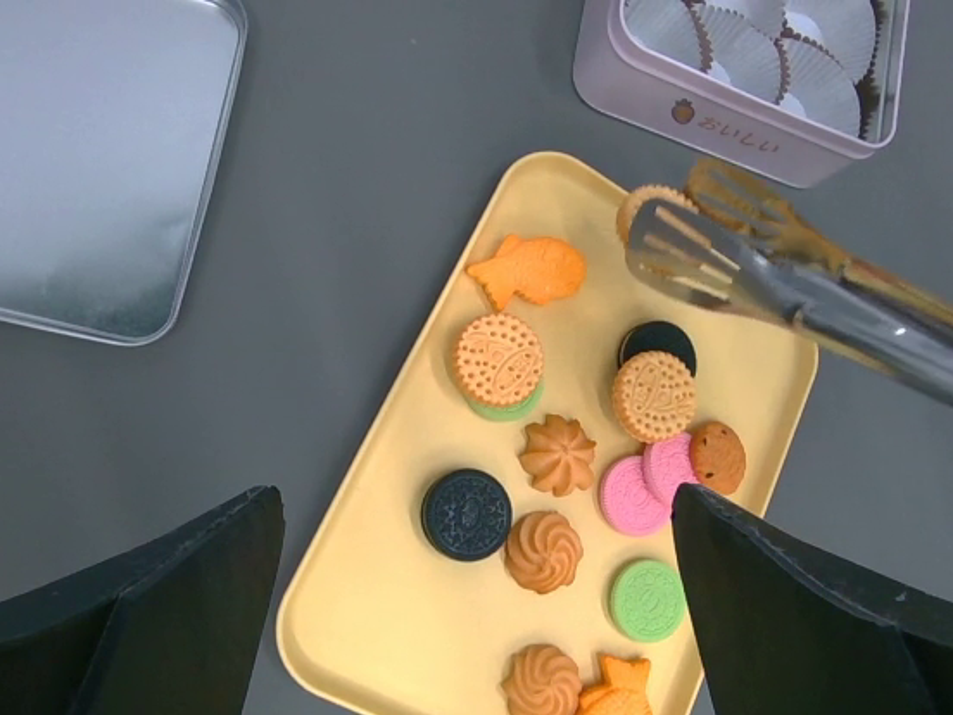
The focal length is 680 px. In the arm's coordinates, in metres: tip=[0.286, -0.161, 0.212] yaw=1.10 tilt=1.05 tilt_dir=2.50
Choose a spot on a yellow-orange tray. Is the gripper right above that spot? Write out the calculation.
Yellow-orange tray: pixel (373, 608)
Spot straight below the gripper: (369, 514)
Gap right in the picture: about 0.003 m
Gap up in the picture: about -0.046 m
Picture right, in the arm's axes = (cos(yaw), sin(yaw)) = (cos(1.10), sin(1.10)) = (0.454, 0.891)
Picture up, in the arm's axes = (-sin(yaw), cos(yaw)) = (-0.891, 0.454)
Move = gap right * picture right + gap up * picture up = 0.003 * (0.454, 0.891) + (-0.046) * (-0.891, 0.454) = (0.042, -0.018) m
Target = tip + move = (0.286, -0.161) + (0.042, -0.018) = (0.328, -0.179) m
Distance to move = sqrt(0.042^2 + (-0.018)^2) = 0.046 m
Lined up (within 0.02 m)? 0.046 >= 0.02, so no
